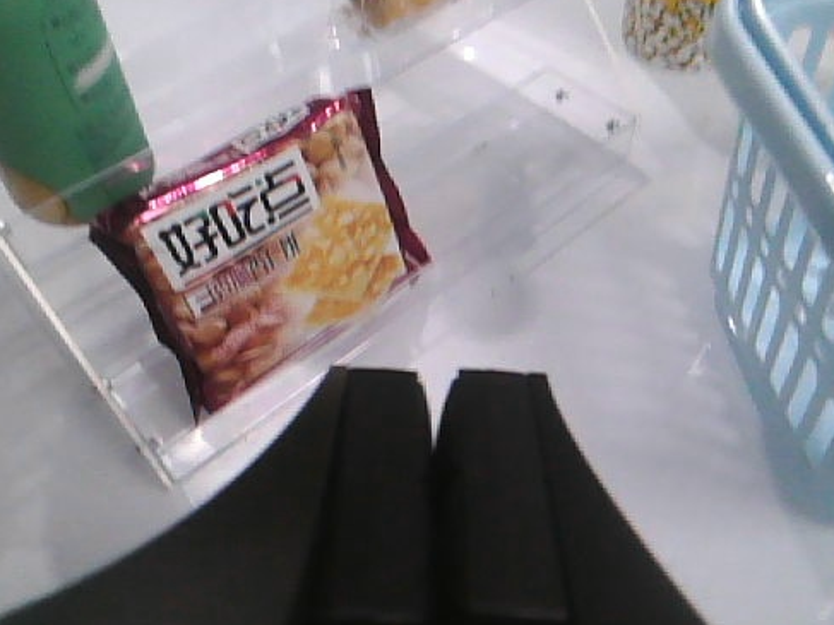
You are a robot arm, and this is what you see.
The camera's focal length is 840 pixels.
[INFO] Euclidean the green bottle at (0, 4)–the snack bag at (262, 247) (mm): 144
[INFO] the green bottle vs the snack bag at (262, 247) nearer: green bottle
